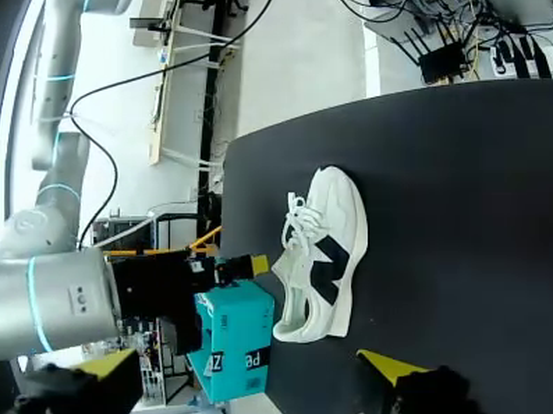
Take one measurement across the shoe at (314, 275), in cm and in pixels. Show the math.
Real span ≈ 27.9 cm
Edges: (300, 342), (339, 169)
Span in pixels = √((339 - 300)² + (342 - 169)²) = 177 px
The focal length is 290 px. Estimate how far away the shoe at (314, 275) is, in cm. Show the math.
Distance from the camera = focal length · real span / span in pixels = 290 · 27.9 / 177 = 45.7 cm
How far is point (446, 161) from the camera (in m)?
0.291
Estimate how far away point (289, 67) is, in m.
1.890
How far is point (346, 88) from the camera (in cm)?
140.6
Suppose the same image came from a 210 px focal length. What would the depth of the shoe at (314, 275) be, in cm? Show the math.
Distance from the camera = focal length · real span / span in pixels = 210 · 27.9 / 177 = 33.1 cm
